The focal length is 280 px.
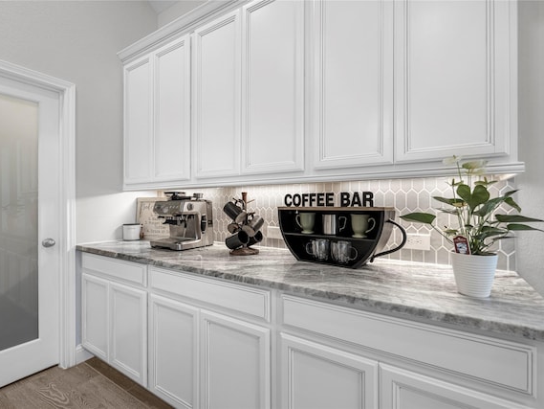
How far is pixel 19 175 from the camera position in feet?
6.69

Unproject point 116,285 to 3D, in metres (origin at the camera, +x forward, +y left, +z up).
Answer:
(1.94, 1.08, -0.56)

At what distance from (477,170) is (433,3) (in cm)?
77

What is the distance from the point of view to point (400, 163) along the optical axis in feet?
4.27

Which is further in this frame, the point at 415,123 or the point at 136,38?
the point at 136,38

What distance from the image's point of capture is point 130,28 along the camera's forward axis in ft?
8.49

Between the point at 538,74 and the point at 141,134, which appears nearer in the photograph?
the point at 538,74

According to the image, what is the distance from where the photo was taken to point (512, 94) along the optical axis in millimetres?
1079

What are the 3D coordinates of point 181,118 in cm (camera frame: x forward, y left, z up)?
(210, 68, 64)

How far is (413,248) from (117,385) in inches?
85.7

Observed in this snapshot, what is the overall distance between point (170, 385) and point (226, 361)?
1.67 feet

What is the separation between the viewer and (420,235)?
1.50 m

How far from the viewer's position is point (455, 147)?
118 centimetres

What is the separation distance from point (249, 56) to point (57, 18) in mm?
1620

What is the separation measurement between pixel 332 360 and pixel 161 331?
1083 millimetres

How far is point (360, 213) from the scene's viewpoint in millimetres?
1410

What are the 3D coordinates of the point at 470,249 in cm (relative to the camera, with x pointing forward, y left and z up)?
(100, -69, -16)

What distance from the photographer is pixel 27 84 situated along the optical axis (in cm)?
205

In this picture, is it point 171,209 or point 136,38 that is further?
point 136,38

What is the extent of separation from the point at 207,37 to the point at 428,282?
1974 mm

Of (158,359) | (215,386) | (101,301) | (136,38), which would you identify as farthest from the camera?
(136,38)

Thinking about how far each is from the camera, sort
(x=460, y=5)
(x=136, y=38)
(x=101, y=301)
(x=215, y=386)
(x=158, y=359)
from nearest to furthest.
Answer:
1. (x=460, y=5)
2. (x=215, y=386)
3. (x=158, y=359)
4. (x=101, y=301)
5. (x=136, y=38)

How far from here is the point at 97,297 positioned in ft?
6.94
